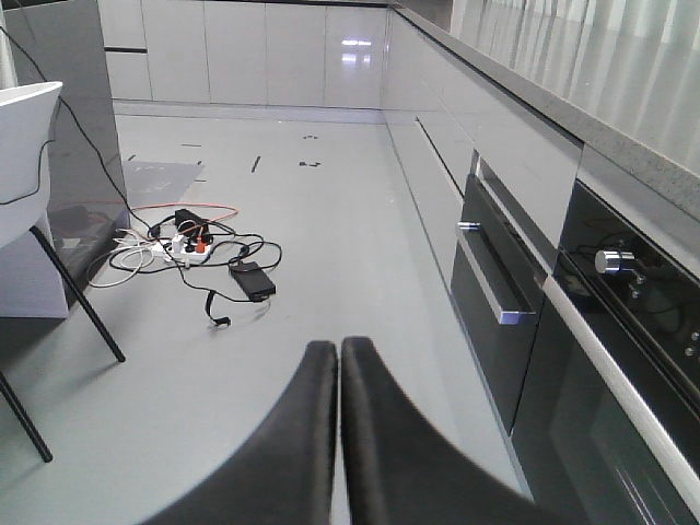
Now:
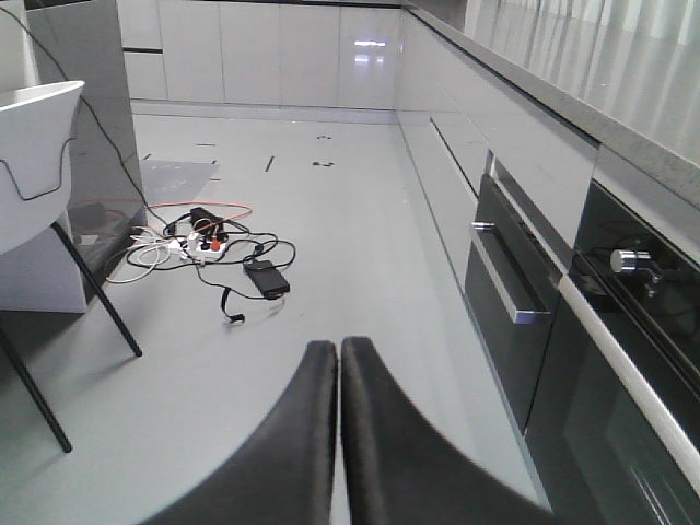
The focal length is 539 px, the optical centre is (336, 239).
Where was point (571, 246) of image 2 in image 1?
[555, 246]
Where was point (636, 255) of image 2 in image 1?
[619, 255]
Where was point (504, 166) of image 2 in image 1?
[489, 166]
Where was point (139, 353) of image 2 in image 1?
[122, 359]
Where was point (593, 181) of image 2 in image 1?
[577, 180]
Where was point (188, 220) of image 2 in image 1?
[172, 222]
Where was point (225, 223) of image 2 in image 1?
[210, 225]
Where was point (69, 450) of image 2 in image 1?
[49, 459]
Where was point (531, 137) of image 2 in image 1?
[515, 136]
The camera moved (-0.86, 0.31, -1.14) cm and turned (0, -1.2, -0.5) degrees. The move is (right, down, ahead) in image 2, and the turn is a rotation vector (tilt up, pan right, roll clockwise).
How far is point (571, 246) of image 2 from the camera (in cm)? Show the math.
Same point in image 1: (555, 246)
Lens distortion: small
With the camera's turn undone = (555, 246) rotated by (0, 1.2, 0.5) degrees = (568, 248)
Disparity in x = 568 − 571 = -3 px, too small to triangulate
Estimated depth ≈ 92.0 cm
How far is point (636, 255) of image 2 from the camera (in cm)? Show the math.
Same point in image 1: (619, 255)
Lens distortion: small
With the camera's turn undone = (619, 255) rotated by (0, 1.2, 0.5) degrees = (633, 258)
Disparity in x = 633 − 636 = -3 px, too small to triangulate
Estimated depth ≈ 71.7 cm
